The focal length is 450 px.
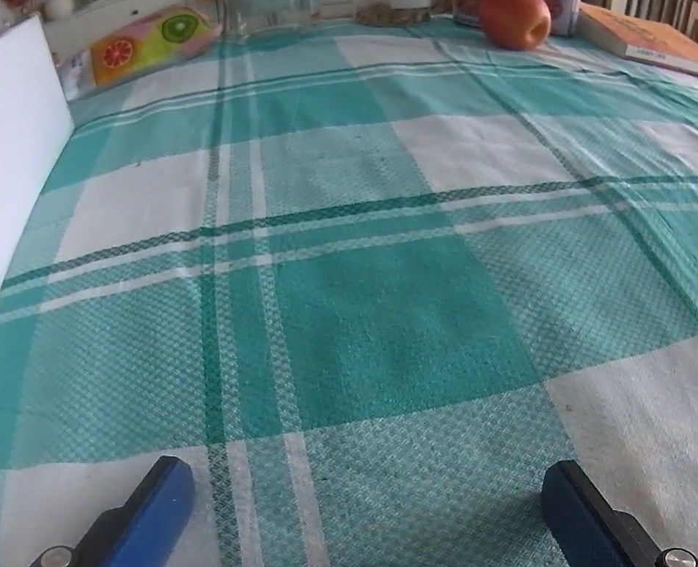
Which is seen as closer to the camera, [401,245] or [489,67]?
[401,245]

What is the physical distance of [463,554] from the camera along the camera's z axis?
9.4cm

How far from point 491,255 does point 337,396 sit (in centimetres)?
8.1

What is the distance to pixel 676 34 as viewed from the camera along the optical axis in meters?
0.44

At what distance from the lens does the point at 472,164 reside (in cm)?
21.2

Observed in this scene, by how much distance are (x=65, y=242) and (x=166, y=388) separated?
0.11 m

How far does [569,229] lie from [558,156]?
0.07 metres

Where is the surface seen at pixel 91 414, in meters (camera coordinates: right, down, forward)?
(-0.083, 0.039, 0.125)

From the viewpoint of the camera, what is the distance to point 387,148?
0.733ft

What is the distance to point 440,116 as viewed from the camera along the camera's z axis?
0.818ft

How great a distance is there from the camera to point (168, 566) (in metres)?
0.09

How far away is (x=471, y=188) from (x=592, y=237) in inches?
2.29

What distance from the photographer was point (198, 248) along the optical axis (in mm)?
177

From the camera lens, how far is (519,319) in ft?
0.47

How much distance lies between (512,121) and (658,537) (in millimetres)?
230

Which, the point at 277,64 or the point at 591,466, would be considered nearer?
the point at 591,466

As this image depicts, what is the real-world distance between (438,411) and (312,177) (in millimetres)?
127

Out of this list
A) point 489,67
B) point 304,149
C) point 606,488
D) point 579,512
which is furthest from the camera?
point 489,67

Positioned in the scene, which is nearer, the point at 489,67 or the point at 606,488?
the point at 606,488

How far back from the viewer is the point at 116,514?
79 millimetres

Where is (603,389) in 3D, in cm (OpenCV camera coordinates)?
(7.9, 3.1, 12.3)

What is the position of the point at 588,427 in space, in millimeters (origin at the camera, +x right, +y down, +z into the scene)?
(70, 40, 115)

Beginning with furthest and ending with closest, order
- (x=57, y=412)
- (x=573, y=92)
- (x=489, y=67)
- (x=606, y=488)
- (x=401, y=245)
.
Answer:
(x=489, y=67) → (x=573, y=92) → (x=401, y=245) → (x=57, y=412) → (x=606, y=488)
